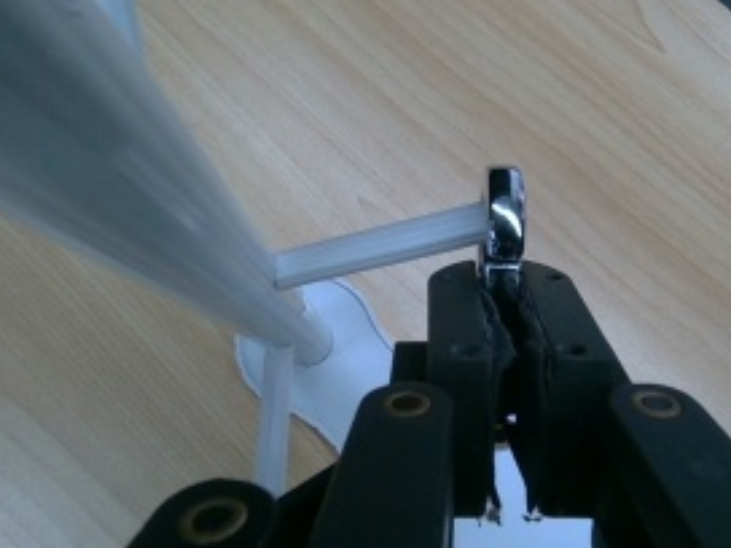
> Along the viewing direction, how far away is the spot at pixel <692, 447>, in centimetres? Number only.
5.9
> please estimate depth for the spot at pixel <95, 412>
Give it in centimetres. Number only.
25.7
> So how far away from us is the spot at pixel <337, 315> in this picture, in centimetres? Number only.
24.9
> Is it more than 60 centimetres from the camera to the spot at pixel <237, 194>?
No.
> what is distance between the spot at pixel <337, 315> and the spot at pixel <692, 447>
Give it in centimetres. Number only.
19.6
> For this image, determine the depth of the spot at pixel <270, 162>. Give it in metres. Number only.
0.277
